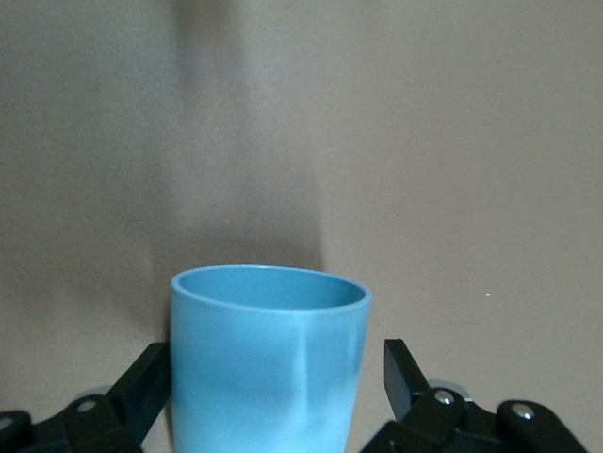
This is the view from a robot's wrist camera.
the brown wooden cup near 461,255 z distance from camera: Can't see any brown wooden cup
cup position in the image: 268,357
